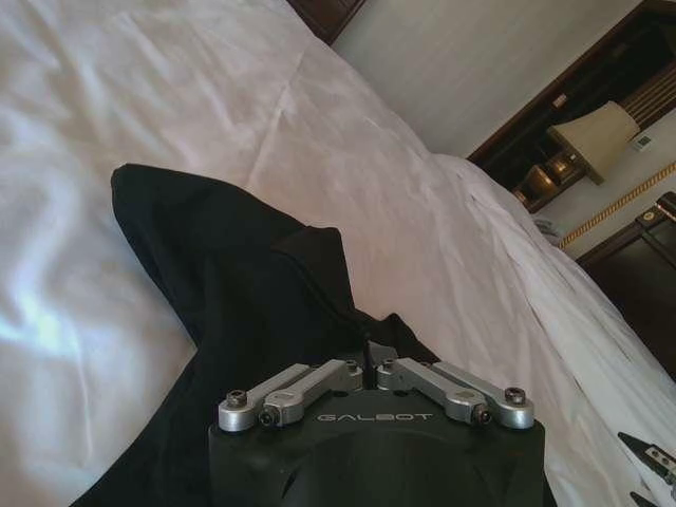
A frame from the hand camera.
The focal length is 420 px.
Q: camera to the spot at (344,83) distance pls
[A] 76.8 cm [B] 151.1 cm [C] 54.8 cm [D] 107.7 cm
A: [D] 107.7 cm
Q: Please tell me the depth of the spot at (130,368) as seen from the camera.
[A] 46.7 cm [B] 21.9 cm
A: [B] 21.9 cm
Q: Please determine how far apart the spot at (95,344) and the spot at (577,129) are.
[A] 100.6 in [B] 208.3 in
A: [A] 100.6 in
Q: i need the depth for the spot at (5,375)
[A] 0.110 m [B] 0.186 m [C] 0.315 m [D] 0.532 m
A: [B] 0.186 m
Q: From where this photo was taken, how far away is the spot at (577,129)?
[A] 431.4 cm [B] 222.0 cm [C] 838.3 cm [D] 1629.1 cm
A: [B] 222.0 cm
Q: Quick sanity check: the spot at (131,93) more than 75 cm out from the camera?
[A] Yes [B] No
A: [B] No
